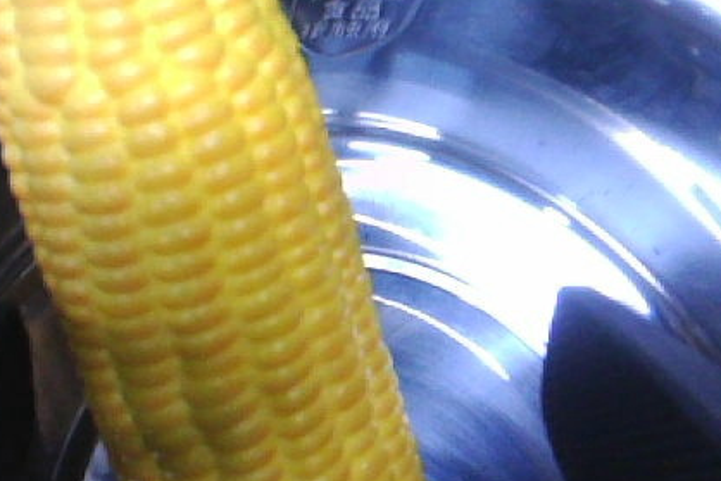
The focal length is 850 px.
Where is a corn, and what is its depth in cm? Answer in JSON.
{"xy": [154, 107], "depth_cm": 10.4}
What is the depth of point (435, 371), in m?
0.208
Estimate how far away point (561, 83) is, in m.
0.185
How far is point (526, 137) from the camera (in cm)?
19.7
